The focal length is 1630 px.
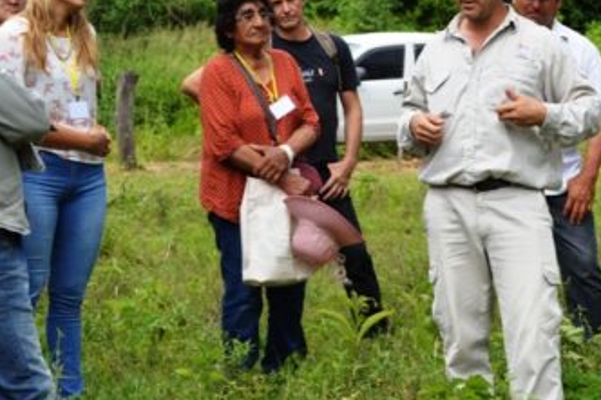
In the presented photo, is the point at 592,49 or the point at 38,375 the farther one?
the point at 592,49

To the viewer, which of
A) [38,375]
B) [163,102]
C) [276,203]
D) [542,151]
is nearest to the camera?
[38,375]

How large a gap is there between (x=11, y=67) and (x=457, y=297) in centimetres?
197

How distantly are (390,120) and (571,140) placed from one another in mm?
14499

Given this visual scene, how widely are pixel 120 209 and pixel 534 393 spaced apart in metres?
8.49

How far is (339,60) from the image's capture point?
26.5 feet

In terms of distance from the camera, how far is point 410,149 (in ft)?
20.0

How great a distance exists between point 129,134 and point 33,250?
12799 millimetres

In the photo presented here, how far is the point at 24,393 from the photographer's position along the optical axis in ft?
16.4

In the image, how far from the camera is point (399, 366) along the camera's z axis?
7.03 m

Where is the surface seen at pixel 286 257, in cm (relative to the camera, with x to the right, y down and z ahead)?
(-6, 25, 697)

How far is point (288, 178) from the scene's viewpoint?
7140mm

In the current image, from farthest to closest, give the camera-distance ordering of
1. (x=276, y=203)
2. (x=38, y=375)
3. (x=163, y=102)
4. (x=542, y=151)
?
(x=163, y=102)
(x=276, y=203)
(x=542, y=151)
(x=38, y=375)

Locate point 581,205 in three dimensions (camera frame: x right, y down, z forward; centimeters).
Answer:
(128, 3, 738)

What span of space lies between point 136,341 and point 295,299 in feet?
3.19

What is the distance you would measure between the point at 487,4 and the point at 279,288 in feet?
6.03

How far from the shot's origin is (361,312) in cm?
803

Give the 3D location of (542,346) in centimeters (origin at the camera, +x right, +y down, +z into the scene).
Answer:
(87, 53, 583)

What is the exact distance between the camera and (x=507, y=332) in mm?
5933

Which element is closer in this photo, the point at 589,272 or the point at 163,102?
the point at 589,272

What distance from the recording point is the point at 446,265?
6072mm

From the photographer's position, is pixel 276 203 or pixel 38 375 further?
pixel 276 203

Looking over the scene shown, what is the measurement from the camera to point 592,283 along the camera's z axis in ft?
24.4
